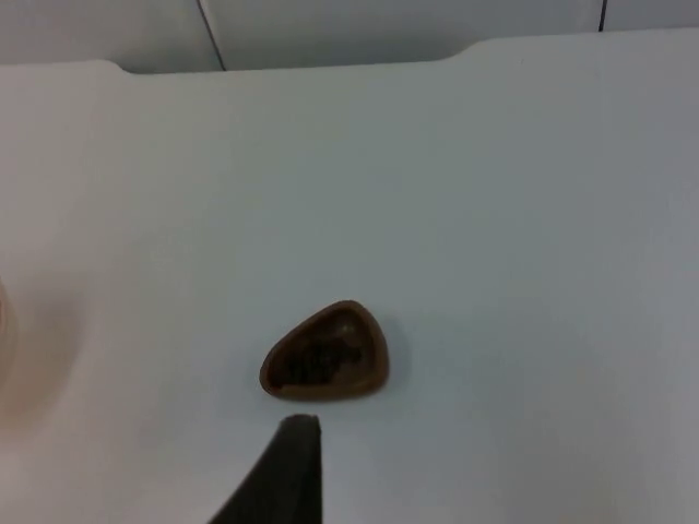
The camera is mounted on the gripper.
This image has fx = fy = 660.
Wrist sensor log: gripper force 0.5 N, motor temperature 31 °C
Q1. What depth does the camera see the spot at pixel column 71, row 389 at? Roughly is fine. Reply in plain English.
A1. Roughly 53 cm.

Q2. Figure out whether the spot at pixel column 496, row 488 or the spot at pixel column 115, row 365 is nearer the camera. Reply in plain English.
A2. The spot at pixel column 496, row 488, it seems.

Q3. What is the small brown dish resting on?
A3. A pale, plain surface

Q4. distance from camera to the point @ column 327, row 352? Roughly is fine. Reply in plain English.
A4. 50 cm from the camera.

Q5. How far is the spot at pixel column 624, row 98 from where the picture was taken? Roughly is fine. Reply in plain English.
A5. Looks like 60 cm.

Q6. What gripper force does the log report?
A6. The log reports a gripper force of 0.5 N.

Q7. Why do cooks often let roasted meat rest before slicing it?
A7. Resting helps the meat hold on to more of its juices when it is cut.

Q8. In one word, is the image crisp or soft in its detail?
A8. Soft

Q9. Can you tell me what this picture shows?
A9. A small, brown, rounded-triangular dish with something dark inside sits on a pale surface, with a dark gripper tip at the bottom edge and part of a pale object at the left edge.

